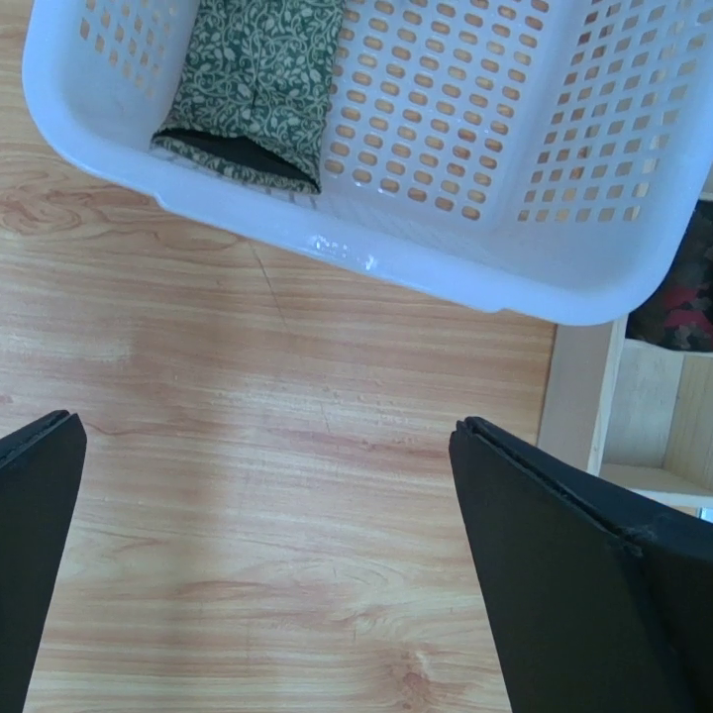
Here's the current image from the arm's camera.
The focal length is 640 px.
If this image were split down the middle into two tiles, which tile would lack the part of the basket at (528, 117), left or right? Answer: left
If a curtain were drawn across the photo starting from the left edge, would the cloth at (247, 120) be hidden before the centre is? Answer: yes
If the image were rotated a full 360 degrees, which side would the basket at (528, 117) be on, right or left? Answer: right
